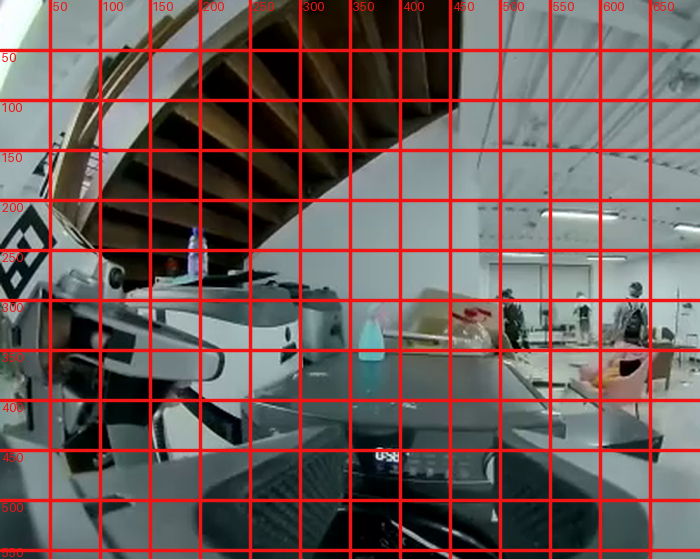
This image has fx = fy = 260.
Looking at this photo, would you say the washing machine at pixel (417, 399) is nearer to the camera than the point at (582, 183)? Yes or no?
Yes
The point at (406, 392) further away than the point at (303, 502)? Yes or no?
Yes
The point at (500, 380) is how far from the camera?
526 mm
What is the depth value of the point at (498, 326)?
1507 mm
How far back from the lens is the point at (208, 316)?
712 mm
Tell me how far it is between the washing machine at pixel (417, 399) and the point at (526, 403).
211 mm
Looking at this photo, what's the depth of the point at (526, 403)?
379 mm
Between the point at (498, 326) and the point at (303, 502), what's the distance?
1751 mm
